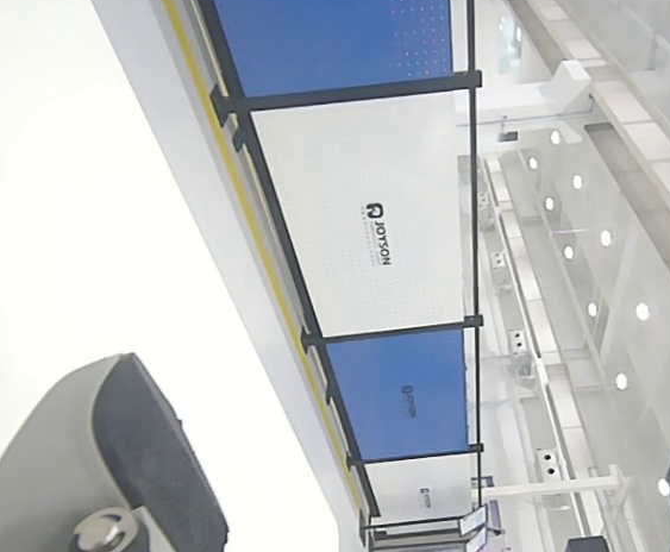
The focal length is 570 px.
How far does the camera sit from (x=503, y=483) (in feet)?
17.465

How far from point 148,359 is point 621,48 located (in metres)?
6.758

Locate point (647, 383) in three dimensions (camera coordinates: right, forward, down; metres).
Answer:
(3.290, 5.106, 1.107)

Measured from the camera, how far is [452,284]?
2.623 meters

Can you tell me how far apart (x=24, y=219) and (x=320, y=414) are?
285.0cm

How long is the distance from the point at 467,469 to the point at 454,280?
146.9cm

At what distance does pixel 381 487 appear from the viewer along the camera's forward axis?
3.507 metres

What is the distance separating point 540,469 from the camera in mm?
5389

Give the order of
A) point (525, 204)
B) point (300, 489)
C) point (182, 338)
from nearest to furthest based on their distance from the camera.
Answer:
point (182, 338)
point (300, 489)
point (525, 204)

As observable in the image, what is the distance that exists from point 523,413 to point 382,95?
475.4cm

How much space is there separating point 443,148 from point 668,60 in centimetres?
429.5

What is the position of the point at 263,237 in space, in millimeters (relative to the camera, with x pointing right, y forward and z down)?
(-309, 2582, -162)

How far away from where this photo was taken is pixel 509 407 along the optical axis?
585.9 cm

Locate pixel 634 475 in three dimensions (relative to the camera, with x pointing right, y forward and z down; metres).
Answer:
(3.183, 5.054, 2.101)

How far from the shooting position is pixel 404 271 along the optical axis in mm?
2610

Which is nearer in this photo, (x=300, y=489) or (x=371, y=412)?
(x=300, y=489)

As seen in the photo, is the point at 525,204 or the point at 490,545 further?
the point at 525,204

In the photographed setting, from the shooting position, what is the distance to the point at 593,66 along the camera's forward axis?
6.019m

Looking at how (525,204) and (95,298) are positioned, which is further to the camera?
(525,204)

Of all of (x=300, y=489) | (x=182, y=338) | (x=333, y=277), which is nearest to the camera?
(x=182, y=338)

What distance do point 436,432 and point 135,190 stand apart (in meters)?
2.998

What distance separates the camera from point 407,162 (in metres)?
2.335

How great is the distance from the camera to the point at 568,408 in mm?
5856
